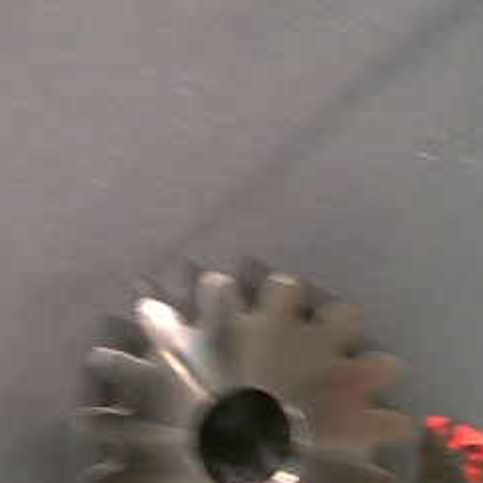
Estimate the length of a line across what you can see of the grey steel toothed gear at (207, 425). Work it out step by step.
Physical span ~ 3.6 cm
Edges: (99, 402), (374, 463)
Apparent span = sqrt((374 - 99)**2 + (463 - 402)**2) = 282 px
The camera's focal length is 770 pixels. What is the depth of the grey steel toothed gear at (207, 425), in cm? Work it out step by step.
Depth = focal length * physical span / apparent span = 770 * 3.6 / 282 = 9.8 cm
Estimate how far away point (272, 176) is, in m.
0.137
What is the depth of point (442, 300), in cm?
13.9
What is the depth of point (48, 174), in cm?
13.2
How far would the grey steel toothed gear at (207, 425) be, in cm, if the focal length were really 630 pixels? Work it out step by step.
Depth = focal length * physical span / apparent span = 630 * 3.6 / 282 = 8.0 cm
